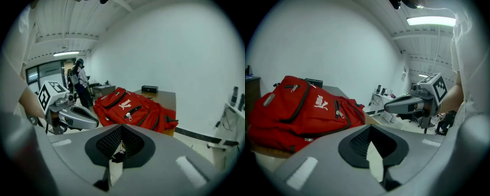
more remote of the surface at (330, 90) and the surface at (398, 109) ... the surface at (330, 90)
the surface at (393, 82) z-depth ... 2.122 m
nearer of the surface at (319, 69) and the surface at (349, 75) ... the surface at (319, 69)
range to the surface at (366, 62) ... 1.114 m
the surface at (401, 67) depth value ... 2.017 m
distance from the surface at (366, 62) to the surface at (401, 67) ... 1.743 m
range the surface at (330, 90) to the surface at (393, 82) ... 2.117 m
